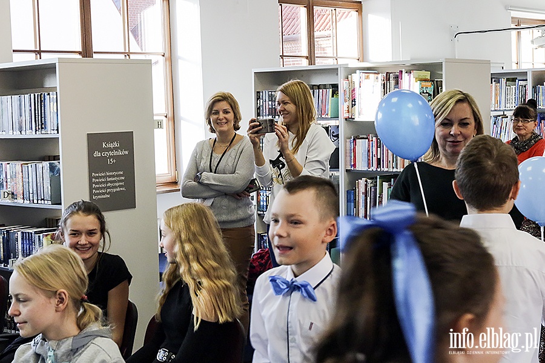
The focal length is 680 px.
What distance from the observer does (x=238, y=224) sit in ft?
13.5

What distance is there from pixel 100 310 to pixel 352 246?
5.79ft

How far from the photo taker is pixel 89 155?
387cm

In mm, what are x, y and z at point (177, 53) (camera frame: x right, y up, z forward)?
(-1068, 1434, 7562)

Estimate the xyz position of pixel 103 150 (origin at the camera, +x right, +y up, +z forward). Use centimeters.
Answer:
(-98, 18, 391)

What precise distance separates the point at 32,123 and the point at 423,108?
2.60 metres

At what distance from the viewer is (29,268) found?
2.24 meters

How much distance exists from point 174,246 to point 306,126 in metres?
1.46

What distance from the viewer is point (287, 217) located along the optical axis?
6.17ft

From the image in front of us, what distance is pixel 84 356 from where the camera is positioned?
215 cm

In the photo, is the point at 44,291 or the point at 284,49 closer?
the point at 44,291

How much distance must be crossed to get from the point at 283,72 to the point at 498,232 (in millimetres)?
4259

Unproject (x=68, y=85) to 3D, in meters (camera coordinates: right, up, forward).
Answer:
(-1.15, 0.54, 3.81)

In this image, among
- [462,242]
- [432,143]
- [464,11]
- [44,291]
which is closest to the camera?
[462,242]

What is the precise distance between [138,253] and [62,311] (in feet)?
6.11

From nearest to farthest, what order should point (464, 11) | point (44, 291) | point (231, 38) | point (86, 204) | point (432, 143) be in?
point (44, 291) < point (432, 143) < point (86, 204) < point (231, 38) < point (464, 11)

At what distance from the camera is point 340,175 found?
5305 mm

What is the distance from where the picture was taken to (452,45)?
10.6m

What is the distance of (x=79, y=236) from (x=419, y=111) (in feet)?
5.42

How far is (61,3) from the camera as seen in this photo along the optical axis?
6.76 m

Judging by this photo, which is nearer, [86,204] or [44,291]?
[44,291]

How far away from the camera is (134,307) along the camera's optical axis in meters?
3.08

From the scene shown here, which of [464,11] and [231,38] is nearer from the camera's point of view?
[231,38]
